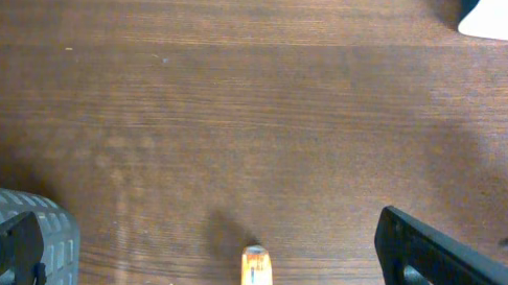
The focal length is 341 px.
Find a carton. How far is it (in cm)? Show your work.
Position in the image: (256, 272)
Opposite edges: (240, 270), (271, 270)
Span in the image = 271 - 240 = 31 px
Actual span ≈ 2.8 cm
Depth = focal length * actual span / span in the image = 341 * 2.8 / 31 = 30.8 cm
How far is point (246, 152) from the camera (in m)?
0.39
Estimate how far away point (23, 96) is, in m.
0.42
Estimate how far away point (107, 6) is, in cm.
44.6
